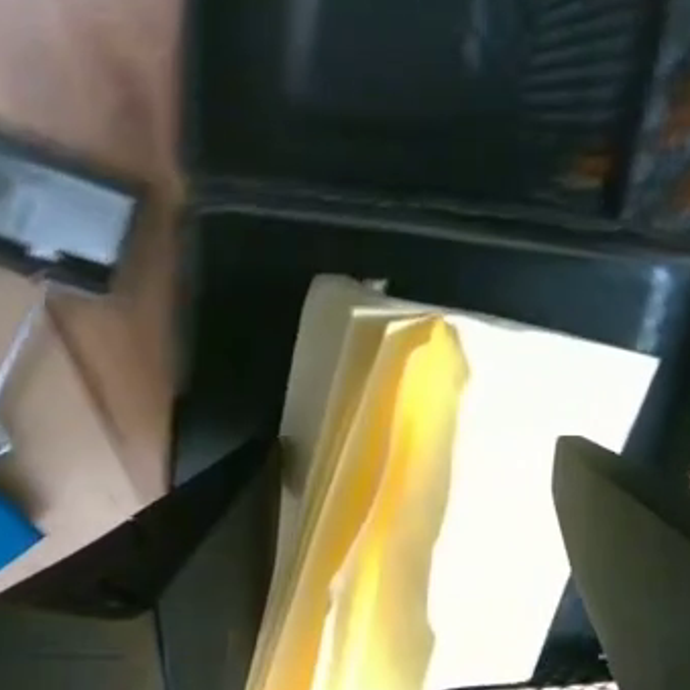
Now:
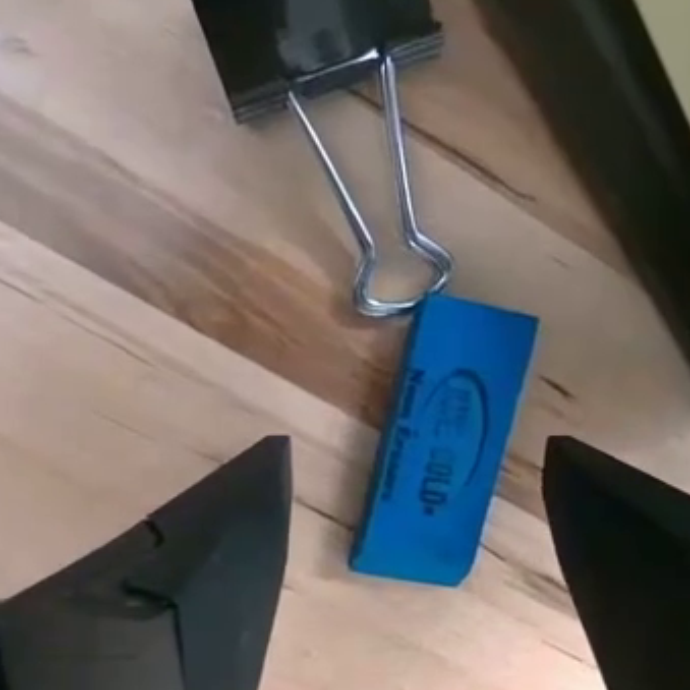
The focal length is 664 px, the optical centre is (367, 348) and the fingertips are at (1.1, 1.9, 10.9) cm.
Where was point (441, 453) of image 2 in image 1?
out of view
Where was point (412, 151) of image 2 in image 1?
[41, 342]
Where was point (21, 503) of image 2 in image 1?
out of view
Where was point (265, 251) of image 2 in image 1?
out of view
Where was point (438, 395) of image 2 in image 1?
out of view
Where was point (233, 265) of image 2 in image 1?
out of view
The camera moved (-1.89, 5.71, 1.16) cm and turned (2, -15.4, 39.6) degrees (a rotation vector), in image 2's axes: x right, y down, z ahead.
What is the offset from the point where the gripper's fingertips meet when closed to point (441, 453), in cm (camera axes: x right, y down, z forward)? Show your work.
Same point in image 1: out of view, so can't triangulate
Depth ≈ 10.4 cm
Right of the camera = (x - centre x) * depth / focal length = (441 - 367) * 10.4 / 664 = 1.2 cm
Down from the camera = (y - centre y) * depth / focal length = (453 - 348) * 10.4 / 664 = 1.6 cm
From the fingertips = (right, down, depth) - fingertips = (1.2, 1.6, 10.4) - (1.1, 1.9, 10.9) = (0.1, -0.3, -0.5) cm
Between the fingers? yes
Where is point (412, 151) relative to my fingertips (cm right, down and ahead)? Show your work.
Same point in image 1: (41, 342)
Lens distortion: small
Without the rotation = (41, 342) rotated by (-2, 15.4, -39.6) degrees = (299, 500)
Parallax in y = 500 - 151 = 349 px
Pixels from centre = 500 - 348 = 152 px
Depth = (focal length * move down - pixels from centre * move ahead) / parallax = (664 * 5.71 - 152 * 1.16) / 349 = (3791.44 - 176.32) / 349 = 3615.12 / 349 = 10.4 cm
Right of the camera = (x - centre x) * depth / focal length = (412 - 367) * 10.4 / 664 = 0.7 cm
Down from the camera = (y - centre y) * depth / focal length = (151 - 348) * 10.4 / 664 = -3.1 cm
From the fingertips = (right, down, depth) - fingertips = (0.7, -3.1, 10.4) - (1.1, 1.9, 10.9) = (-0.4, -5.0, -0.5) cm
Between the fingers? no
